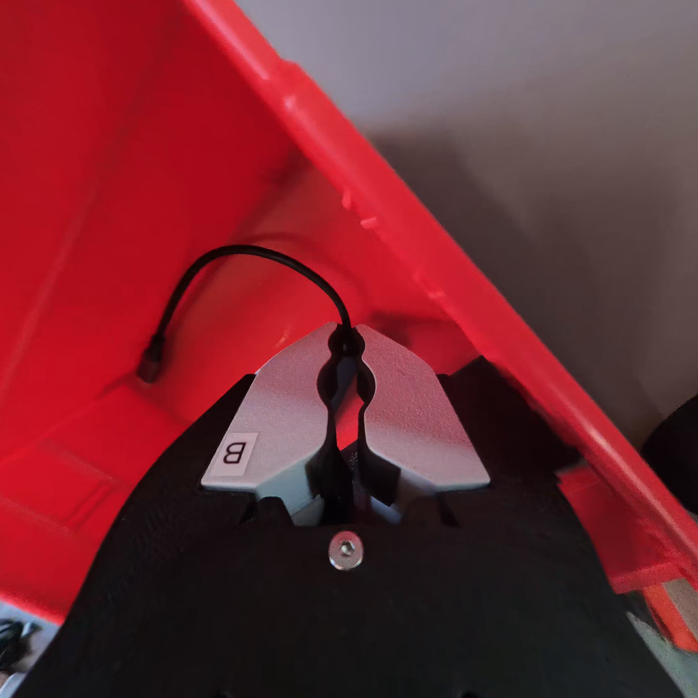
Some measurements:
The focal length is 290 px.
Distance of point <189, 323> from the lens?
Answer: 0.169 m.
Tell me which of point <340, 378> and point <474, 115> sits nearer to the lens.
Answer: Point <474, 115>.
Along the viewing direction, how far away is point <3, 398>?
Answer: 0.121 m.
